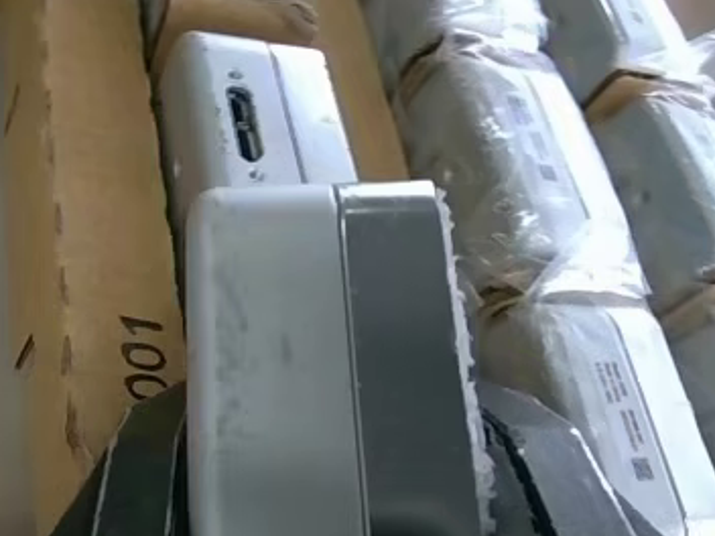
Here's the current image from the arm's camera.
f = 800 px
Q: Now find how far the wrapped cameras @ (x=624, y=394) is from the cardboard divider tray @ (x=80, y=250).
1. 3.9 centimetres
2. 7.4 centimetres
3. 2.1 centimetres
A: 2
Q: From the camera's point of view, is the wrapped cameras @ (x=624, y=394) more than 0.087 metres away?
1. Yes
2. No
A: 1
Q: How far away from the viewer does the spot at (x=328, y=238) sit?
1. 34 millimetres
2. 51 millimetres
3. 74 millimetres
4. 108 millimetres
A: 3
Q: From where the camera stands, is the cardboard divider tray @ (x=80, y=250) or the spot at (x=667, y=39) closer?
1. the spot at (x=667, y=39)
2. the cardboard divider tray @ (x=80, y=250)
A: 2
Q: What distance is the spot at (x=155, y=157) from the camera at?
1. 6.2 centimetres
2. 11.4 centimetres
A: 2
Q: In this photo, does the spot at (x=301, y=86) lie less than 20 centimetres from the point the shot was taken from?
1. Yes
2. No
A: 1
